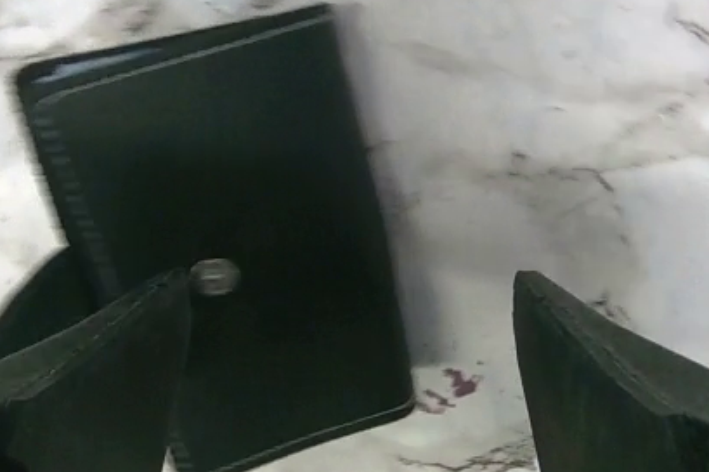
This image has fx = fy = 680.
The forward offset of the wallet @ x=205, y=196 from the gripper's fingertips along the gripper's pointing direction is 2 centimeters.
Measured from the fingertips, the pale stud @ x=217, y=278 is 3 centimeters away.
